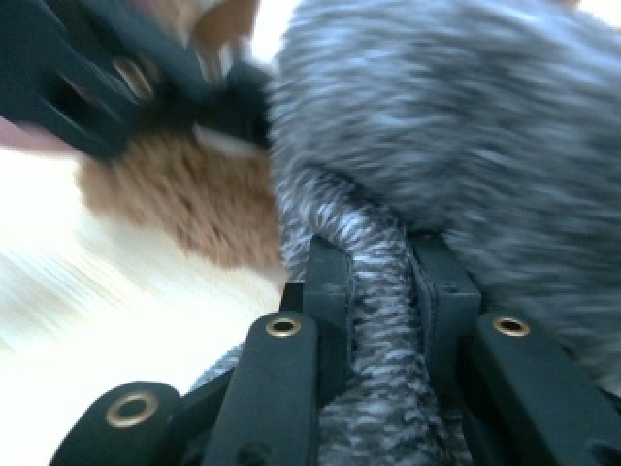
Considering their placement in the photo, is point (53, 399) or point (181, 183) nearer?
point (181, 183)

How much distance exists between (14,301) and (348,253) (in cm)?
19.6

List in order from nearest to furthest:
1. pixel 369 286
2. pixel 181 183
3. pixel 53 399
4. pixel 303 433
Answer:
pixel 303 433 < pixel 369 286 < pixel 181 183 < pixel 53 399

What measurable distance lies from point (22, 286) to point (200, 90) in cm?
16.1

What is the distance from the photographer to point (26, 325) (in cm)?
20.7

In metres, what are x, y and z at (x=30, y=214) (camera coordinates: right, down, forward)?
(-0.147, -0.010, 0.231)

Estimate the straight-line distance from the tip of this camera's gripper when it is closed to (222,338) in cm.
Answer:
11.0

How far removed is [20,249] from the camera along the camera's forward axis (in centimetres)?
22.3

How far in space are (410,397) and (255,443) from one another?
0.035 meters

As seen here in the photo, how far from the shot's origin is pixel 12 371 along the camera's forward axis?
19.9cm

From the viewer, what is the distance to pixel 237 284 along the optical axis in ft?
0.673

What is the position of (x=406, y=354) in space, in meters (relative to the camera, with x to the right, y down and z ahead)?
(0.018, 0.023, 0.077)

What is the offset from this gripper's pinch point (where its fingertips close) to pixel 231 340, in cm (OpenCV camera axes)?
(-5.2, 4.3, 8.4)

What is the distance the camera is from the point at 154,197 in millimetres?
168

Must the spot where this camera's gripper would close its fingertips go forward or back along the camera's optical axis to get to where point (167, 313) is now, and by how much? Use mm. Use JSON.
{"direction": "forward", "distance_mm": 92}

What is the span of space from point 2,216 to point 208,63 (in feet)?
0.586

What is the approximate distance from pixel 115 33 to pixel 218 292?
12.5 cm

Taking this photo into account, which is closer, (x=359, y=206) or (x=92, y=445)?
(x=92, y=445)

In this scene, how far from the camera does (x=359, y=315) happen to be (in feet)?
0.272

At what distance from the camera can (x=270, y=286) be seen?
20.3 centimetres

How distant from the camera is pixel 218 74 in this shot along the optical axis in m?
0.122

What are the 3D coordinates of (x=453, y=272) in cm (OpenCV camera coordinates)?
(2.7, 0.8, 7.9)

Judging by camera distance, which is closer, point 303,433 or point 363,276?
point 303,433

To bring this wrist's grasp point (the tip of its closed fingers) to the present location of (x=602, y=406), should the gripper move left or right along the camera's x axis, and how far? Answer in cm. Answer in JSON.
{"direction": "right", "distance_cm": 2.1}

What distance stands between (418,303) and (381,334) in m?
0.010

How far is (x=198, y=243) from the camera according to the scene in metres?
0.172

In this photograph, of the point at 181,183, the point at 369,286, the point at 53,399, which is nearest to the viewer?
the point at 369,286
